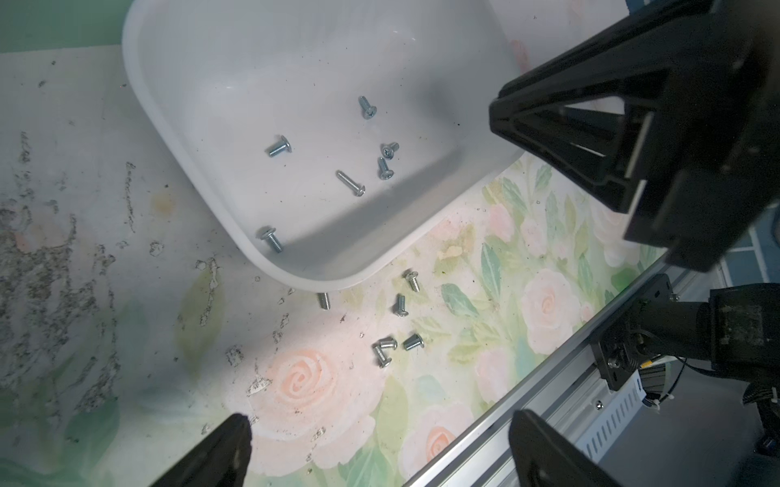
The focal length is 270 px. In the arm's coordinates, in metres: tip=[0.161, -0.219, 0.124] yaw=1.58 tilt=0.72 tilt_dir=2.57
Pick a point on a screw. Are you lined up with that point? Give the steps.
Screw: at (342, 176)
Spot straight below the gripper: (314, 350)
Error right in the image ≈ 0.017 m
Error up in the image ≈ 0.123 m
Image right, in the arm's axes = (cos(yaw), sin(yaw)) = (cos(1.58), sin(1.58)) = (-0.009, 1.000)
Image up, in the arm's axes = (-sin(yaw), cos(yaw)) = (-1.000, -0.009)
Move = error right × image right + error up × image up = 0.017 × (-0.009, 1.000) + 0.123 × (-1.000, -0.009) = (-0.123, 0.016) m
New position = tip + move = (0.161, -0.219) + (-0.123, 0.016) = (0.038, -0.203) m
Distance to move = √((-0.123)² + 0.016²) = 0.124 m
Lined up (within 0.02 m)? 0.124 ≥ 0.02, so no
